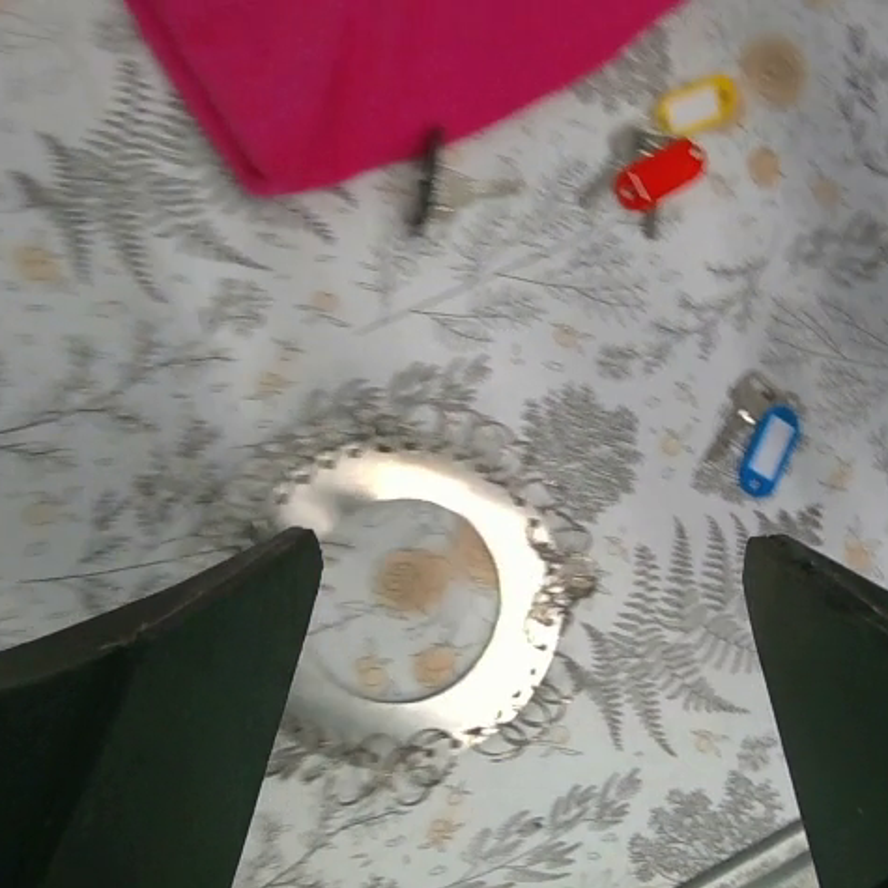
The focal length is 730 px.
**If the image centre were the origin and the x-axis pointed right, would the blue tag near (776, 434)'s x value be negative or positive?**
positive

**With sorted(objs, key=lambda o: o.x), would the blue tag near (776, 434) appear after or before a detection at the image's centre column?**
after

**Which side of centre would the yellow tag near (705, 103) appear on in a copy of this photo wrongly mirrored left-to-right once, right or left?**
left

